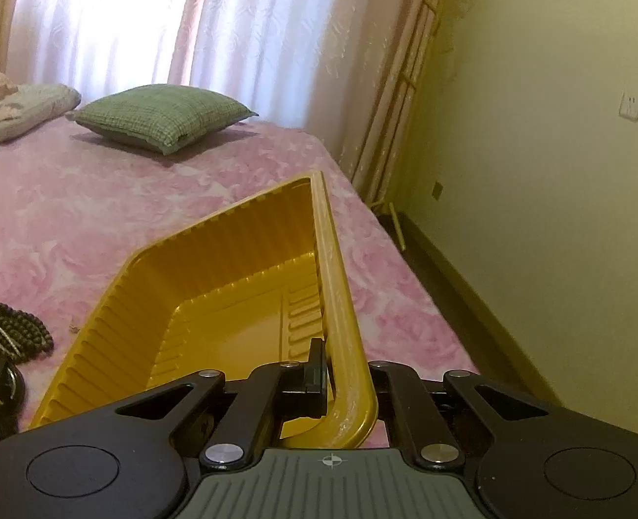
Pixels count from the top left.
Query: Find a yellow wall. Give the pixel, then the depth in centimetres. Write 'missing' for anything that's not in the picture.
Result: x=578, y=165, 102 cm
